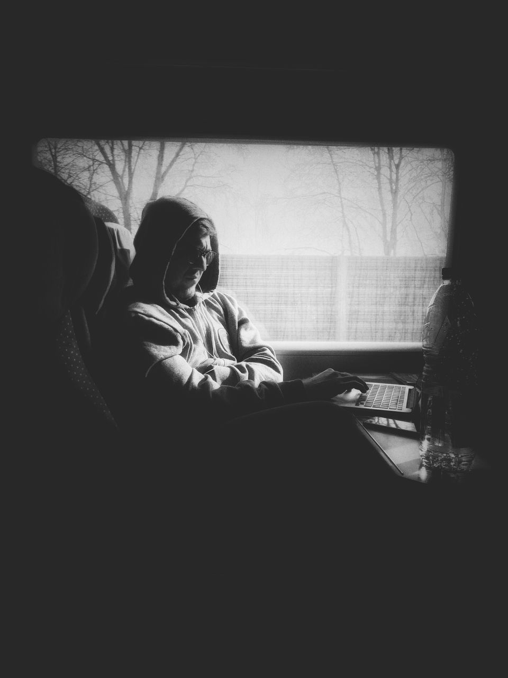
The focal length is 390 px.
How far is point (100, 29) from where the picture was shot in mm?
1449

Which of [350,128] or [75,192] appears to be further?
[350,128]

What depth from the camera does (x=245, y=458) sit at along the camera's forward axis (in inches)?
35.8

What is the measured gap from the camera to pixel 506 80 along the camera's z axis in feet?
5.16

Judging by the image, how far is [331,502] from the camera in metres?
0.92

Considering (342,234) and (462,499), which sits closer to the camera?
(462,499)

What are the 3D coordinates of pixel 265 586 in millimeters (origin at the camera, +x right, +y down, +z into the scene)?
(29, 627, 982)

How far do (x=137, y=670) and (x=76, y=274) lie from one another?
910 millimetres

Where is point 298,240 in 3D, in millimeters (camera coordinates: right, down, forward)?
(193, -427, 1677)

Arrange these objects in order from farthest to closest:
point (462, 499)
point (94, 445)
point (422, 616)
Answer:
point (422, 616), point (94, 445), point (462, 499)

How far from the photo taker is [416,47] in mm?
1527

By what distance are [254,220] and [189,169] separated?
34 centimetres

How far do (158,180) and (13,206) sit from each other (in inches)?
42.7

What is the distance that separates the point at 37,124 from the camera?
1.54 metres

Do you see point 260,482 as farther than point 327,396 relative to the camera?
No

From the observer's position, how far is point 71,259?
72 centimetres

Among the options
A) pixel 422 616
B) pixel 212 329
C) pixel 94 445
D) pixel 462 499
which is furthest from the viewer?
pixel 212 329

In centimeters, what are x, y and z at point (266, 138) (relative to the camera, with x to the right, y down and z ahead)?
(5, -82, 159)

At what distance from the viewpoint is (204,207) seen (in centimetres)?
165

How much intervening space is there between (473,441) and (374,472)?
8.4 inches

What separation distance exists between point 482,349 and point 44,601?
1676mm

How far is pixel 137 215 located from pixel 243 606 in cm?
145

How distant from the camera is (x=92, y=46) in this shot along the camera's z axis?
1480 mm
